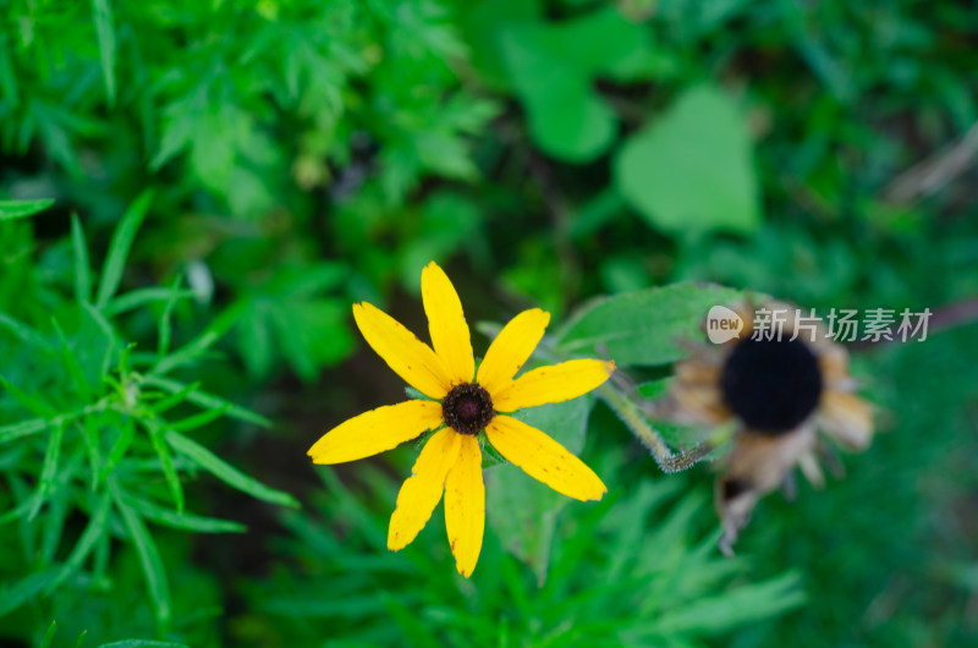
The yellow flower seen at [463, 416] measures 4 cm across.
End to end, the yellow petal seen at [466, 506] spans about 2 cm.
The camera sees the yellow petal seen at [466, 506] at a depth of 15 cm.
